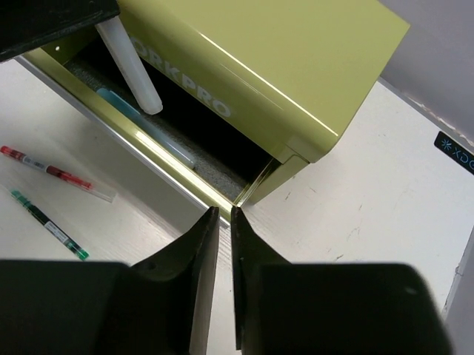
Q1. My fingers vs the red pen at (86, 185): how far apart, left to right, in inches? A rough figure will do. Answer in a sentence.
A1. To be in line with the red pen at (86, 185), the fingertips should slide 7 inches to the left.

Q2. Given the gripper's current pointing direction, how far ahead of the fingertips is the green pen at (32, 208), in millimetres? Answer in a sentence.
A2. The axial distance from the jaws to the green pen at (32, 208) is 102 millimetres.

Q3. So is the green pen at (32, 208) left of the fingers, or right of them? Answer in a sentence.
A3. From the hand's current position, the green pen at (32, 208) is to the left.

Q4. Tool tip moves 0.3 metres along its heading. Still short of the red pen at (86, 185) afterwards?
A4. No

